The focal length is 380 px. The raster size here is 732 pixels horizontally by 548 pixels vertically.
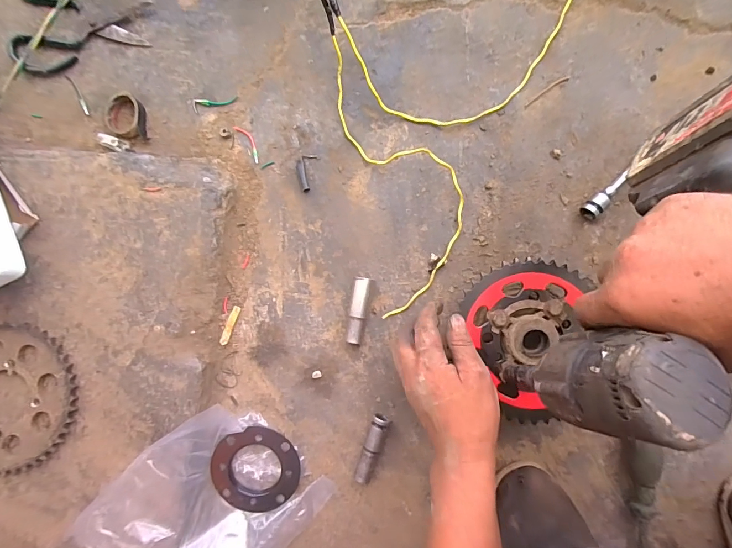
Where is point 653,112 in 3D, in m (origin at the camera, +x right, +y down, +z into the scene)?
(0.331, -0.186, 0.440)

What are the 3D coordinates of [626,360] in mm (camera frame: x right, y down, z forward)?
(136, 45, 200)

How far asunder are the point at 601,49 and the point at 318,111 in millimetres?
344

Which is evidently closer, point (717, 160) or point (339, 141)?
point (717, 160)

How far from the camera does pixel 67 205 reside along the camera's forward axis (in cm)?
46.7

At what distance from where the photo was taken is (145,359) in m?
0.439

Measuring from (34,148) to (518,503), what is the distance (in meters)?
0.722

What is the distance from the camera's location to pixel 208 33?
493mm

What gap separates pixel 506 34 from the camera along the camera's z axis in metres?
0.460

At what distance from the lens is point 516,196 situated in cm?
45.1

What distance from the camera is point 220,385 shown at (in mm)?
461

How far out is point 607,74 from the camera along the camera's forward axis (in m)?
0.449

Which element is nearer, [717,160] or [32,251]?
[717,160]

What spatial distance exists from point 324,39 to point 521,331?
1.378ft

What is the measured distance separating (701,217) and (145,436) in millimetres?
530

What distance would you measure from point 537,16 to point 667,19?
14.6 centimetres

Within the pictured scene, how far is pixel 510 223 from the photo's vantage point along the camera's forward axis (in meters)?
0.451

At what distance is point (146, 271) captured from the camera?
453 millimetres

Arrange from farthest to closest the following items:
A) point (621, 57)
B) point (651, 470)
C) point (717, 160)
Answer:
point (621, 57)
point (651, 470)
point (717, 160)

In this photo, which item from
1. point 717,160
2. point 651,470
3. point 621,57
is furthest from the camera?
point 621,57

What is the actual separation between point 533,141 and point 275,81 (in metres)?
0.326

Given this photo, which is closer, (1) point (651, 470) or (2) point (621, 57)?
(1) point (651, 470)

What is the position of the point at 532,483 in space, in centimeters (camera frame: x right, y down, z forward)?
(17.7, 22.3, 40.7)
